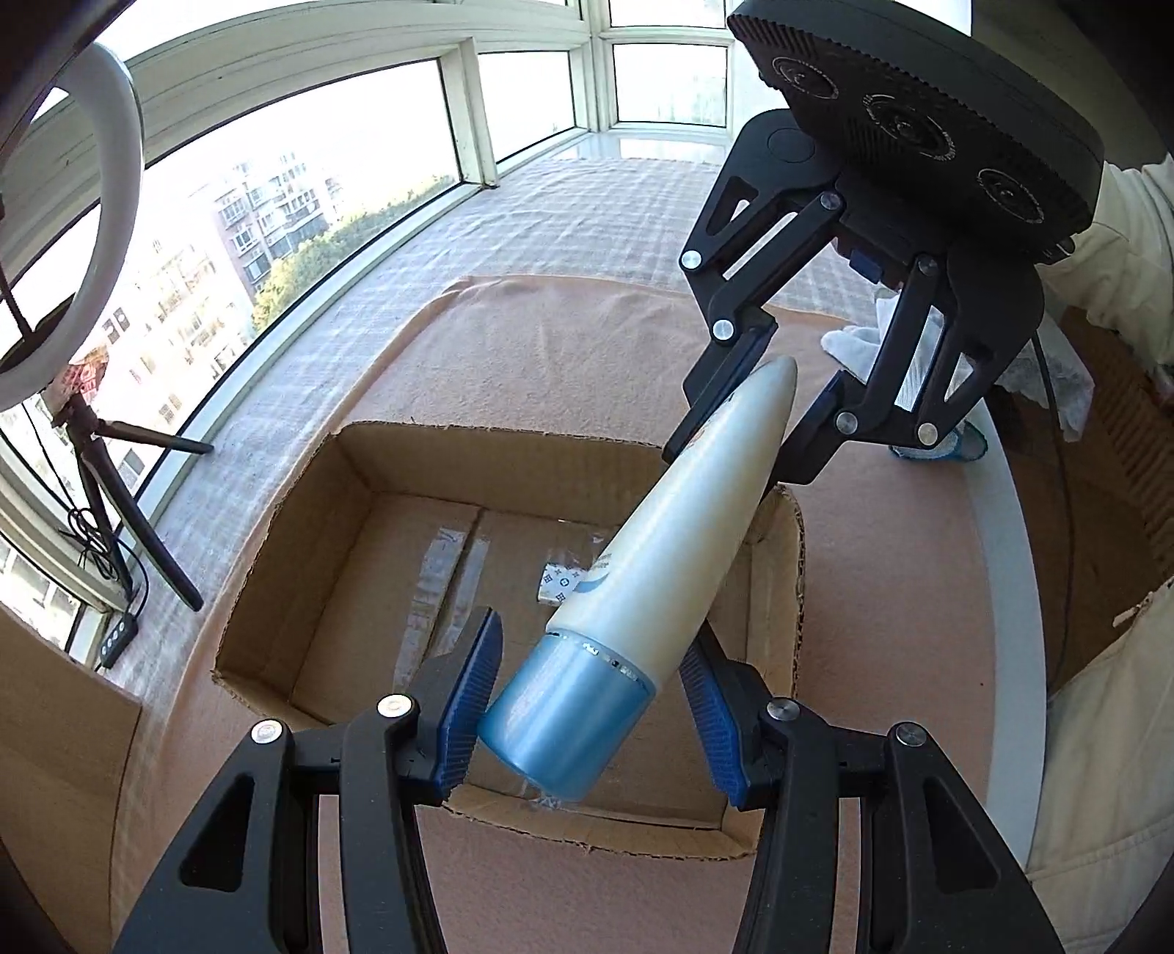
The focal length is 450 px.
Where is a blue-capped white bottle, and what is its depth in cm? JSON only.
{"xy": [617, 641], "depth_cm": 8.0}
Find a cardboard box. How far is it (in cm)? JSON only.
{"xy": [401, 528], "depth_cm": 26.7}
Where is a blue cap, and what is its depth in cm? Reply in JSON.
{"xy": [564, 713], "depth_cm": 7.3}
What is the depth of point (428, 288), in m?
0.471
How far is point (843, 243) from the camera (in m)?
0.118
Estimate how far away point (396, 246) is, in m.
0.568
